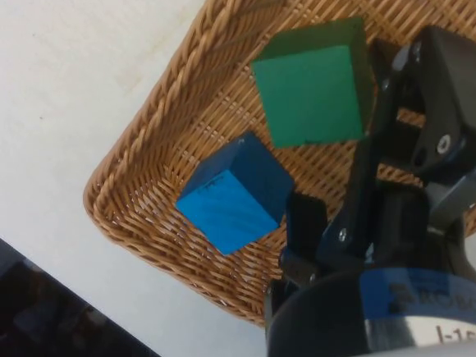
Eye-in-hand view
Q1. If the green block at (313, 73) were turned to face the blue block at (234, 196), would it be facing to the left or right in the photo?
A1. left

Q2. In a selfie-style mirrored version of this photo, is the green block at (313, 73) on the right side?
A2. no

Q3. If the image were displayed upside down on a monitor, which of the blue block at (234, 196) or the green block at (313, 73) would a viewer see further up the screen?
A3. the blue block

